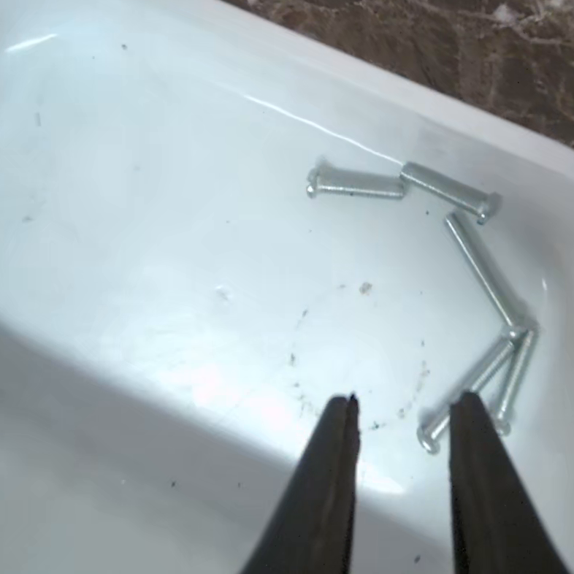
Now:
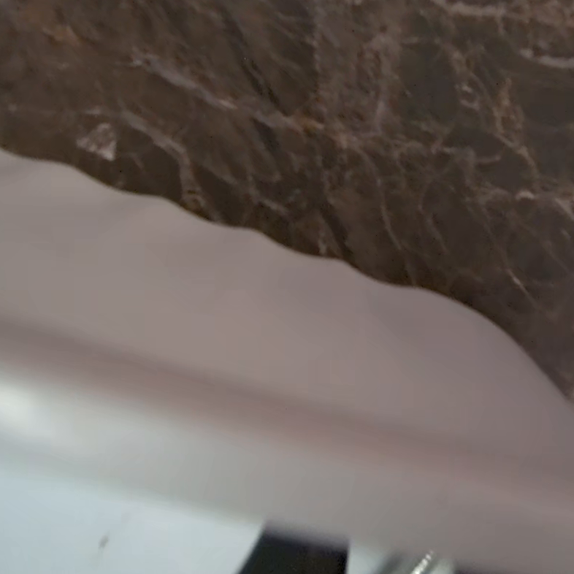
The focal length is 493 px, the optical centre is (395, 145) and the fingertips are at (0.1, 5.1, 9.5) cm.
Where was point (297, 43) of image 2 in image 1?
[450, 57]
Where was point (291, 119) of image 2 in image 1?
[445, 96]
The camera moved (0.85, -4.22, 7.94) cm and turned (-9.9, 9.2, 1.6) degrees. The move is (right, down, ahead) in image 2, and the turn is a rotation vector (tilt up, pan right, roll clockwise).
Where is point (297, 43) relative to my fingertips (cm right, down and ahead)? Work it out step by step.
Match in image 1: (450, 57)
Lens distortion: small, but non-square pixels can throw off triangulation
Depth: about 9.1 cm
Right of the camera = (x - centre x) * depth / focal length = (297 - 395) * 9.1 / 493 = -1.8 cm
Down from the camera = (y - centre y) * depth / focal length = (43 - 145) * 9.1 / 493 = -1.9 cm
Offset = (right, down, depth) - fingertips = (-1.8, -1.9, 9.1) - (0.1, 5.1, 9.5) = (-1.9, -7.0, -0.4) cm
Between the fingers? no
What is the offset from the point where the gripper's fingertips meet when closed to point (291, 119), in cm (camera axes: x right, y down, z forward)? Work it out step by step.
Match in image 1: (445, 96)
Lens distortion: small
With the camera's turn undone = (445, 96) rotated by (9.9, -9.2, -1.6) degrees = (363, 7)
Shift in y = 7 - 119 = -112 px
Pixels from centre = 7 - 145 = -138 px
Depth = (focal length * move down - pixels from centre * move ahead) / shift = (493 * (-4.22) - (-138) * 7.94) / (-112) = (-2080.46 - (-1095.72)) / (-112) = -984.74 / (-112) = 8.8 cm
Right of the camera = (x - centre x) * depth / focal length = (291 - 395) * 8.8 / 493 = -1.9 cm
Down from the camera = (y - centre y) * depth / focal length = (119 - 145) * 8.8 / 493 = -0.5 cm
Offset = (right, down, depth) - fingertips = (-1.9, -0.5, 8.8) - (0.1, 5.1, 9.5) = (-2.0, -5.6, -0.7) cm
Between the fingers? no
